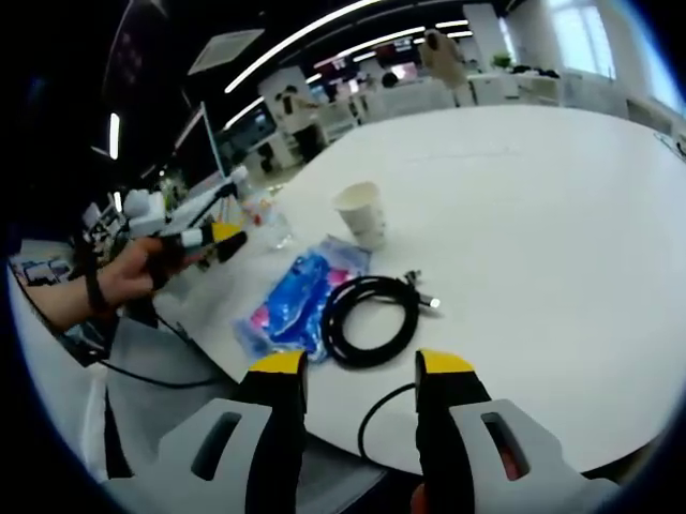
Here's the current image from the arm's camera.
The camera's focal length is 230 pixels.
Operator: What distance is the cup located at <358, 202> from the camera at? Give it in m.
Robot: From the lens, the cup located at <358, 202> is about 0.292 meters away.
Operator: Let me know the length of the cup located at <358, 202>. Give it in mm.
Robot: The estimate for the length of the cup located at <358, 202> is 99 millimeters.
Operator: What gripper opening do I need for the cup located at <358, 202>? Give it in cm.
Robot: The estimated width of the cup located at <358, 202> is 4.8 centimeters.
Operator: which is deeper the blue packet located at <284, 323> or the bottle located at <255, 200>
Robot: Of the pair the blue packet located at <284, 323> and the bottle located at <255, 200>, the one farther out is the bottle.
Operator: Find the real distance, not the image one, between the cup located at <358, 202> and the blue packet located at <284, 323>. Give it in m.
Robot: The cup located at <358, 202> and the blue packet located at <284, 323> sit about 0.175 meters from each other.
